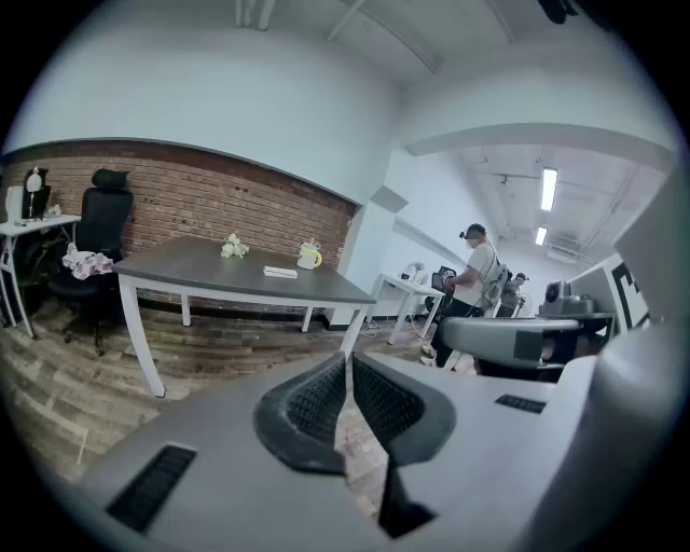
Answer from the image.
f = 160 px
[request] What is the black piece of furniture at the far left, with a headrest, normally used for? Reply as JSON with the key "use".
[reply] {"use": "sitting on"}
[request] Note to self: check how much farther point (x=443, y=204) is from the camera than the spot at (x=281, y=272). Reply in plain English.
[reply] 1.43 meters farther.
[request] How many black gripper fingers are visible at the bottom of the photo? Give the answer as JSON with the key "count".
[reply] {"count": 2}
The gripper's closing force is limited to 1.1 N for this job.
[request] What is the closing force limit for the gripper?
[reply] The closing force limit is 1.1 N.
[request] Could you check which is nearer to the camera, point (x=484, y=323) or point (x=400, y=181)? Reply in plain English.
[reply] Point (x=484, y=323) is the nearer one.
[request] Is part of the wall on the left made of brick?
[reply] Yes, the lower part of that wall is brick.
